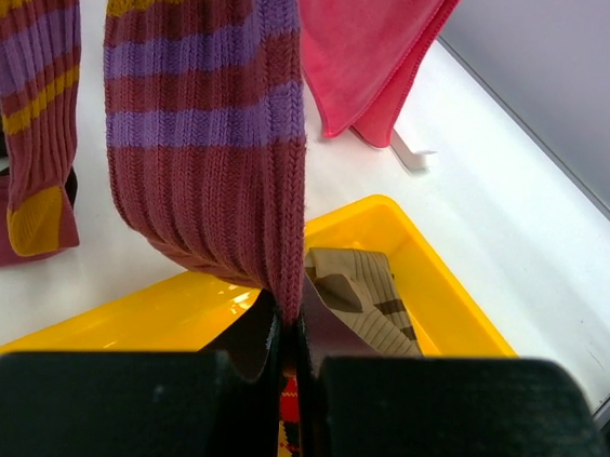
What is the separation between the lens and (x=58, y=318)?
300 mm

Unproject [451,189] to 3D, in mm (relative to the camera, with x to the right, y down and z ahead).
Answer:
(176, -47, 514)

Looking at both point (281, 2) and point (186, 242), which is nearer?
point (281, 2)

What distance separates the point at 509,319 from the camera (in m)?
0.431

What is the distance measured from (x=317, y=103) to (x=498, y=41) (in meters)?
0.418

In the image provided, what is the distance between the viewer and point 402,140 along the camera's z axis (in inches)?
19.90

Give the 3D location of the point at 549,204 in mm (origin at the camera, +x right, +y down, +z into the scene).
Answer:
(322, -31, 559)

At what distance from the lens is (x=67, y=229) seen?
0.291 metres

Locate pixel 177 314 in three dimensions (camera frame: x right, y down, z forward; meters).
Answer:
(-0.093, 0.063, 0.307)

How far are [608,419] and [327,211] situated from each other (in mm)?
329

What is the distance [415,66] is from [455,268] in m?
0.209

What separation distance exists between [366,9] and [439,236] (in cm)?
25.8

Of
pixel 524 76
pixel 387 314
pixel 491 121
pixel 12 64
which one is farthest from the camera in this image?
pixel 524 76

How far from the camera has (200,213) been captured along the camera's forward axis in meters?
0.116

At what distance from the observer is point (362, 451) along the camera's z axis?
0.030m

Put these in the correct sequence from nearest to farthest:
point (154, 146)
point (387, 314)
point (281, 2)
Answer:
point (281, 2)
point (154, 146)
point (387, 314)

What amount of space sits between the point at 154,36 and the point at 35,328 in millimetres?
262

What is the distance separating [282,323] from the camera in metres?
0.102

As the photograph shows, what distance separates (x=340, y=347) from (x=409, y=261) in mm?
307

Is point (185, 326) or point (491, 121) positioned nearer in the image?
point (185, 326)

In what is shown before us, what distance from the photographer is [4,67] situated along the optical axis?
0.182 m

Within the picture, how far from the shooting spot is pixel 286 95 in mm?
92

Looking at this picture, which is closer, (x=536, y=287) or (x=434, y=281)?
(x=434, y=281)
